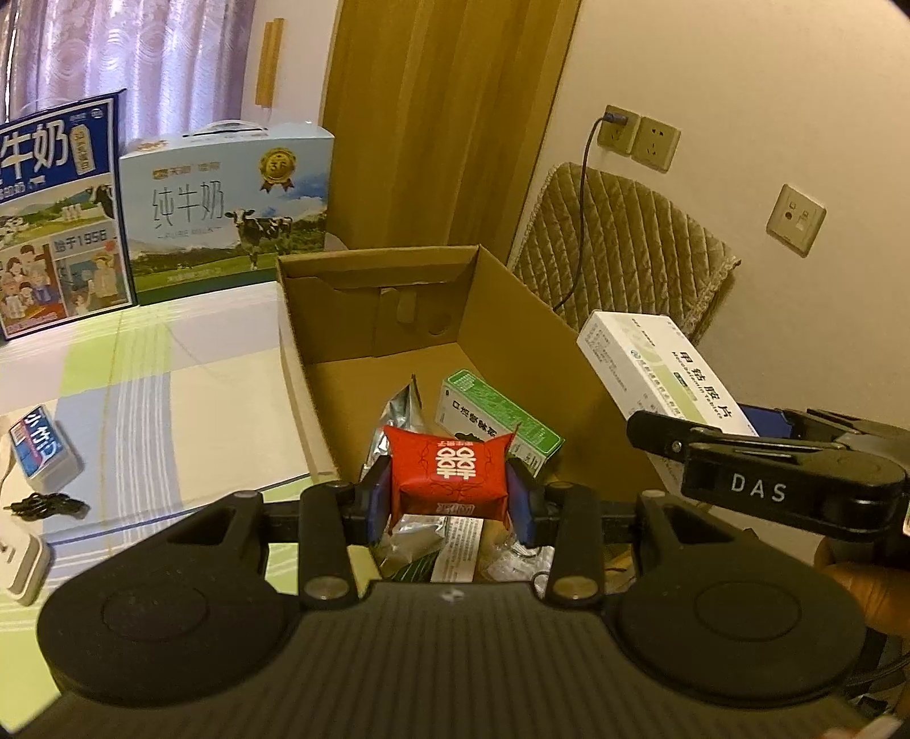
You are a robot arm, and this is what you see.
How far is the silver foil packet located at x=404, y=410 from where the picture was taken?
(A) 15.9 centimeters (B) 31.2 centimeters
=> B
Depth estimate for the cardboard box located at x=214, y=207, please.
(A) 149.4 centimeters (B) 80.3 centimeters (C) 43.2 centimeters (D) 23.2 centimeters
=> C
